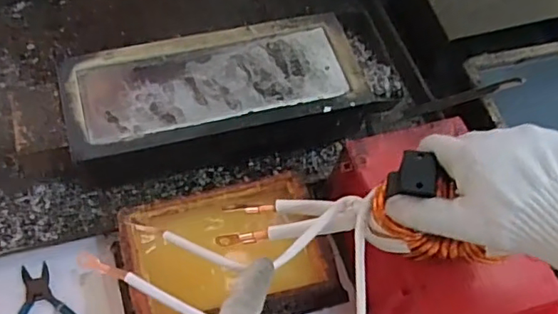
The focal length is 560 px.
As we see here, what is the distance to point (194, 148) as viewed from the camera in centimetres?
66.4

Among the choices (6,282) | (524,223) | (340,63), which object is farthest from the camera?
(340,63)

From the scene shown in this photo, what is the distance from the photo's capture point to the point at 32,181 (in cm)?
63.2

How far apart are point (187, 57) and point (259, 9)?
0.657 feet

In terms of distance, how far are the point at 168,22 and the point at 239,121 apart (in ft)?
0.806

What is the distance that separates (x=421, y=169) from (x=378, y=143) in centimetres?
17.1

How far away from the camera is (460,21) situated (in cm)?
77.2

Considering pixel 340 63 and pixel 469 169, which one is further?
pixel 340 63

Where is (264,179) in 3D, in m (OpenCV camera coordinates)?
(-0.018, 0.025, 0.598)

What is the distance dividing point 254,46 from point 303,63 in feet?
0.206

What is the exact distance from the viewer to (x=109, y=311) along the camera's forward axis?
56.3 centimetres

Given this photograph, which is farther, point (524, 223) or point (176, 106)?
point (176, 106)

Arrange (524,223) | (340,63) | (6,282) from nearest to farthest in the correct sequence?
(524,223)
(6,282)
(340,63)

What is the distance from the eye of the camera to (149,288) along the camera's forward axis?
403mm

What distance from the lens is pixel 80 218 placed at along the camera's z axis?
0.610 metres

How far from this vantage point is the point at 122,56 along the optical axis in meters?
0.638

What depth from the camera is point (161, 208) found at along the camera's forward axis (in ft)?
1.885

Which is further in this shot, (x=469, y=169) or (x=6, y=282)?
(x=6, y=282)

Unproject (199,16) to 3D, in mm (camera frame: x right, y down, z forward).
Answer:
(-115, -196, 794)

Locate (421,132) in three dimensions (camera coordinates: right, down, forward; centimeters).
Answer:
(14.5, -2.3, 59.8)

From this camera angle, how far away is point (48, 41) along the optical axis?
0.746m

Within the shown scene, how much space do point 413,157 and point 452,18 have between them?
1.332 feet

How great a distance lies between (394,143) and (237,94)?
179mm
